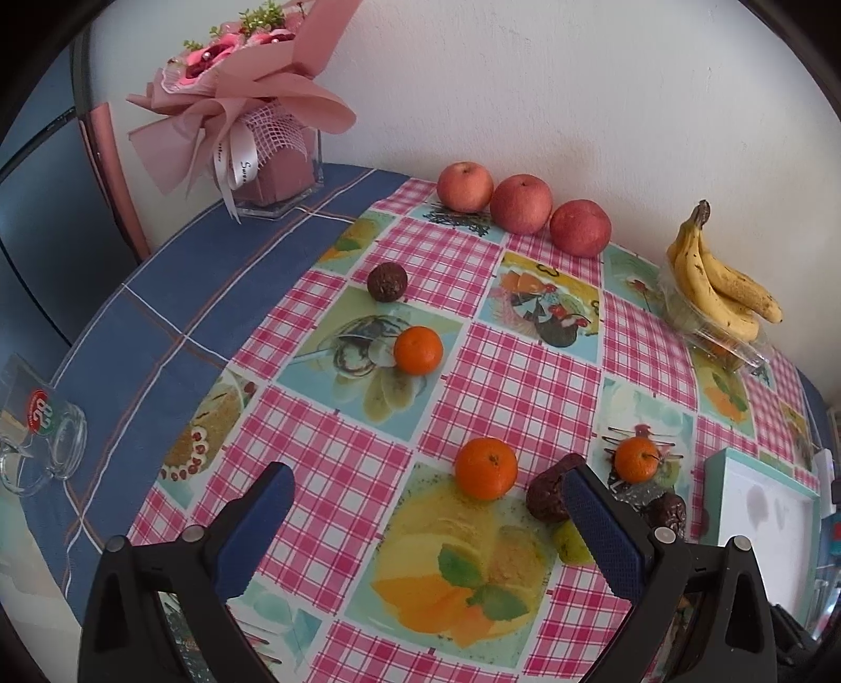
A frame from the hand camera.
From the image, the width of the orange is estimated at 39 mm.
